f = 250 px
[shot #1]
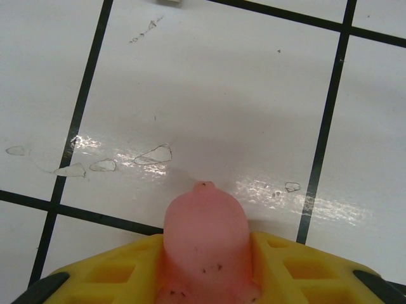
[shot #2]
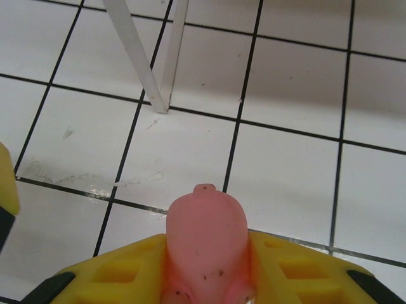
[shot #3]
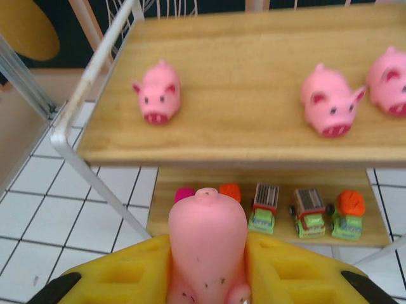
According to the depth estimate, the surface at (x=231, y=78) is 21.2 cm from the camera.
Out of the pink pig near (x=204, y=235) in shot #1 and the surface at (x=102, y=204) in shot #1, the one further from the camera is the surface at (x=102, y=204) in shot #1.
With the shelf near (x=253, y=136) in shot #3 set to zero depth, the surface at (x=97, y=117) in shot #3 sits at 2.6 cm.
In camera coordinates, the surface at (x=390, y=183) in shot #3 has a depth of 49.3 cm.
